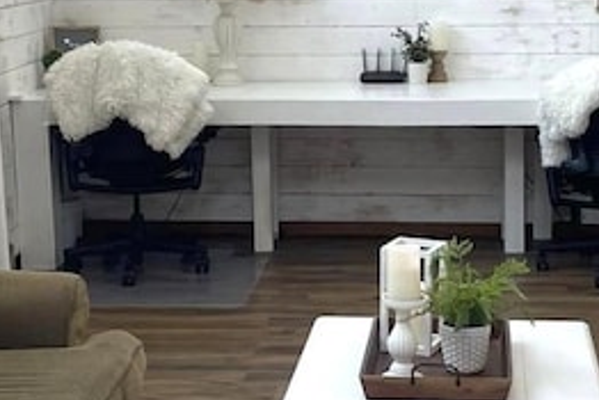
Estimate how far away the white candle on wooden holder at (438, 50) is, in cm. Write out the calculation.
Edge pixels: (438, 24), (440, 83)
Actual span ~ 27.2 cm
Apparent span = sqrt((440 - 438)**2 + (83 - 24)**2) = 59 px
Focal length ~ 1560 px
Depth = focal length * actual span / apparent span = 1560 * 27.2 / 59 = 719.2 cm
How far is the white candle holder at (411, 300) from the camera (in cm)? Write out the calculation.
Edge pixels: (411, 237), (401, 364)
Actual span ~ 28.3 cm
Apparent span = sqrt((411 - 401)**2 + (364 - 237)**2) = 127 px
Depth = focal length * actual span / apparent span = 1560 * 28.3 / 127 = 347.6 cm
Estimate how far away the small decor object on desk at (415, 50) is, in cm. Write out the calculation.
Edge pixels: (412, 26), (427, 84)
Actual span ~ 26.9 cm
Apparent span = sqrt((427 - 412)**2 + (84 - 26)**2) = 60 px
Depth = focal length * actual span / apparent span = 1560 * 26.9 / 60 = 699.4 cm
